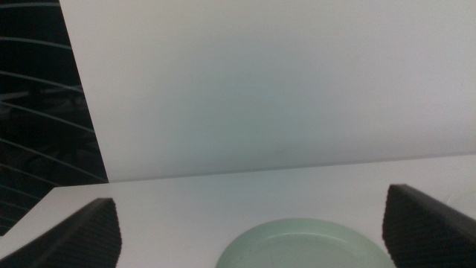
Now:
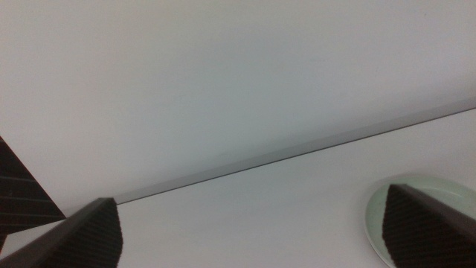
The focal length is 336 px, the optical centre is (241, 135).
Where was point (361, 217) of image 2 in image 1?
hidden
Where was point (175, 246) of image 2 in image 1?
[213, 215]
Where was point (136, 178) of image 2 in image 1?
[186, 159]
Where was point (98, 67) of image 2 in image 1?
[183, 25]
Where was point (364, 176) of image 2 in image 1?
[442, 186]
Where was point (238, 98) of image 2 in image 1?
[305, 88]
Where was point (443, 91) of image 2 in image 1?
out of view
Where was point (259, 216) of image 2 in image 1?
[312, 204]
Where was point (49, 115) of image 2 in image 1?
[127, 66]
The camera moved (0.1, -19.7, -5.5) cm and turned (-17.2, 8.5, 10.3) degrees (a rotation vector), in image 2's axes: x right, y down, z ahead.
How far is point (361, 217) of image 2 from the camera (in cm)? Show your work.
Same point in image 1: hidden, so can't triangulate
Depth ≈ 52.5 cm
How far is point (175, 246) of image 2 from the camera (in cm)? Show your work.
Same point in image 1: (213, 215)
Lens distortion: small
Without the rotation = (213, 215) rotated by (17.2, -8.5, -10.3) degrees = (169, 122)
Disparity in y = 122 - 246 = -124 px
Pixels from centre = 122 - 135 = -13 px
Depth = (focal length × move down - pixels from centre × move ahead) / disparity = (336 × (-19.7) - (-13) × (-5.5)) / (-124) = (-6619.2 - 71.5) / (-124) = -6690.7 / (-124) = 54.0 cm
